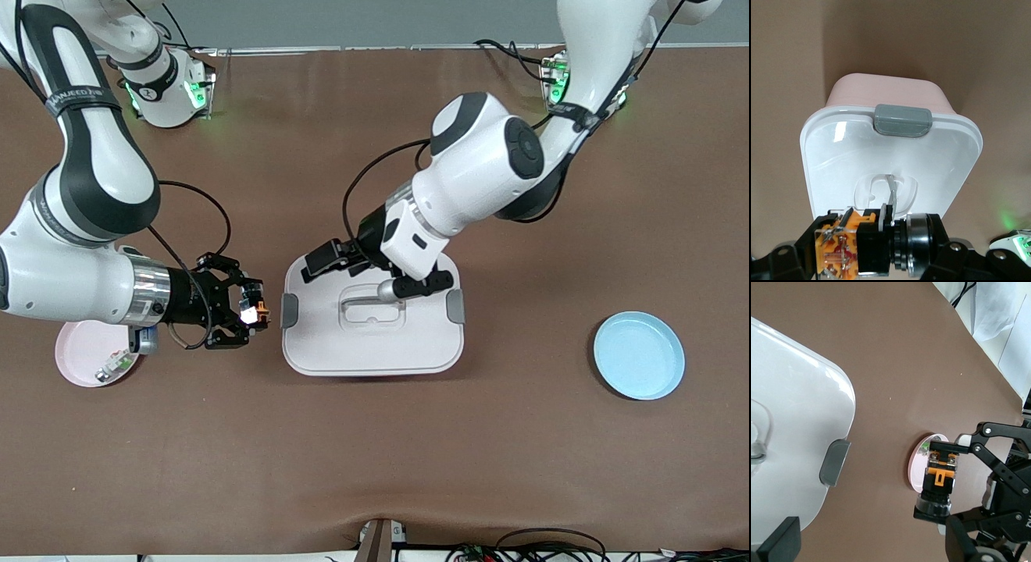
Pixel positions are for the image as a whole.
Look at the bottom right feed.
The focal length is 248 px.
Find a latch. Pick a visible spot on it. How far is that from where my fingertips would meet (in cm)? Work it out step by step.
Where the fingertips would meet: pixel (872, 531), depth ~ 16.4 cm
Latch: pixel (834, 462), depth ~ 32.6 cm
Forward = object depth - fingertip depth = 32.6 - 16.4 = 16.2 cm
Right of the fingertips ~ -6.1 cm
Down from the fingertips ~ -2.9 cm
Straight-line distance = sqrt(forward**2 + right**2 + down**2) = sqrt(16.2**2 + (-6.1)**2 + (-2.9)**2) = 17.6 cm
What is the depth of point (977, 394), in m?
0.837
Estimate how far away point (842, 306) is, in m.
0.440
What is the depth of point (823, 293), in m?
0.413
